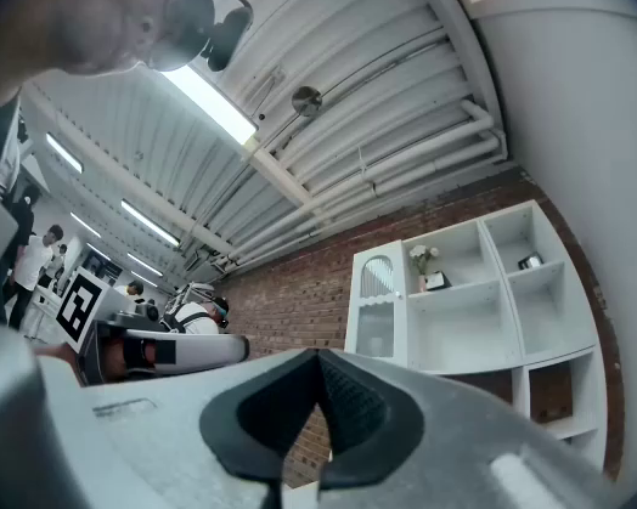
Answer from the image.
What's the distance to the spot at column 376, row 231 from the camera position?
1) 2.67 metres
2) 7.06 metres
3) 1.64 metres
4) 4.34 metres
3
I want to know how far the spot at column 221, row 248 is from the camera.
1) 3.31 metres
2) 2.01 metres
1
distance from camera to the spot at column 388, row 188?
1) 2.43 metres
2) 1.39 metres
2
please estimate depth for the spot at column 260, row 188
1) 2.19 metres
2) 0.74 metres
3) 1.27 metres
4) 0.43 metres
1
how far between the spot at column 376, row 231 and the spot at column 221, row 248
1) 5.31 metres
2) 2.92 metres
2
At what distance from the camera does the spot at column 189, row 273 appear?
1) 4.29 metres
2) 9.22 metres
1
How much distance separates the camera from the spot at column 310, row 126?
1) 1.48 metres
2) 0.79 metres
1
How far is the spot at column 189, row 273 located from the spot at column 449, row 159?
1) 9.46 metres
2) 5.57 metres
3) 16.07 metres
2
